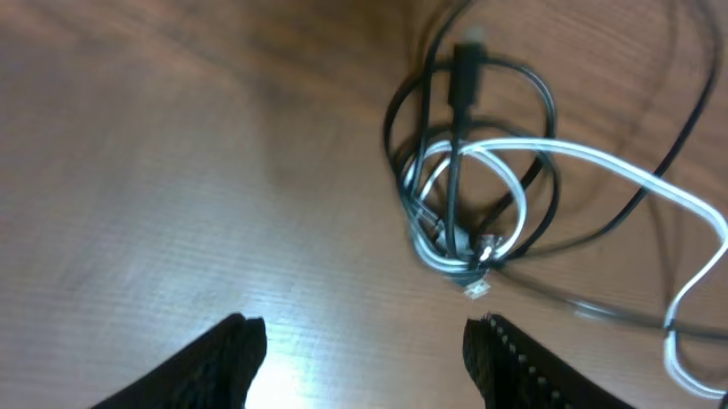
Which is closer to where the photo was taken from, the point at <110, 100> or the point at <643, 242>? the point at <110, 100>
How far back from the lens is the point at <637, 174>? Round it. 10 in
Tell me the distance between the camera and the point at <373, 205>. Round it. 8 in
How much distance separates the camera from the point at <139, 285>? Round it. 7 in
